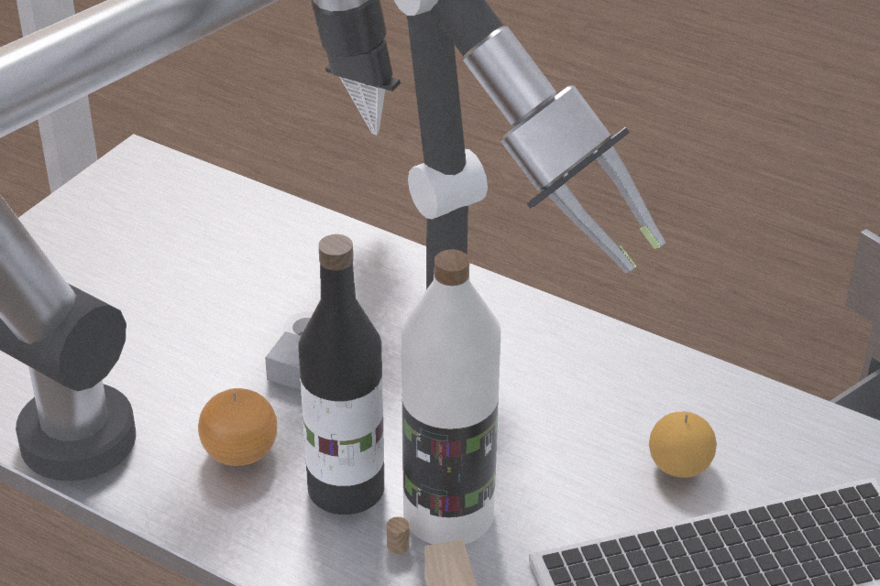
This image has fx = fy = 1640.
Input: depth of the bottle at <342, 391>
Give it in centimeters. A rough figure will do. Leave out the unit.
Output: 148
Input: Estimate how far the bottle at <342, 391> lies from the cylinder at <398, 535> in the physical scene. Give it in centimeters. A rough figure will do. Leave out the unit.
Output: 15
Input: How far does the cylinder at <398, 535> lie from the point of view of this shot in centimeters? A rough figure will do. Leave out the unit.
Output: 153
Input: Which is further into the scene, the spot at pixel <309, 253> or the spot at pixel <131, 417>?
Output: spot at pixel <309, 253>
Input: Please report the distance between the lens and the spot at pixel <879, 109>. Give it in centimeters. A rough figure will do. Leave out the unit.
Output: 349
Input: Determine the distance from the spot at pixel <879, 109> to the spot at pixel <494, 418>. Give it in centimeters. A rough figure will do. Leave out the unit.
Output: 226
